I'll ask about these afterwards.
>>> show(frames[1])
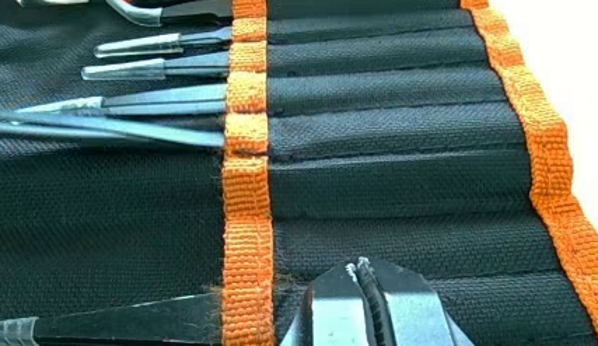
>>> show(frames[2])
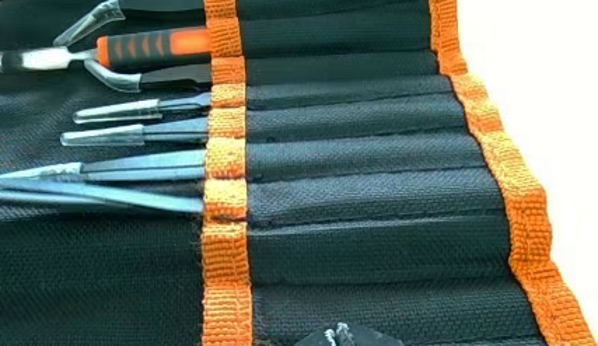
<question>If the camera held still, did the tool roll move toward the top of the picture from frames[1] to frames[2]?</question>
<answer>No</answer>
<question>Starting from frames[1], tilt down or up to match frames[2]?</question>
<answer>Up</answer>
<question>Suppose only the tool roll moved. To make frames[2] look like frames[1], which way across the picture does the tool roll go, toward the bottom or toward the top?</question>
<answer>Toward the top</answer>
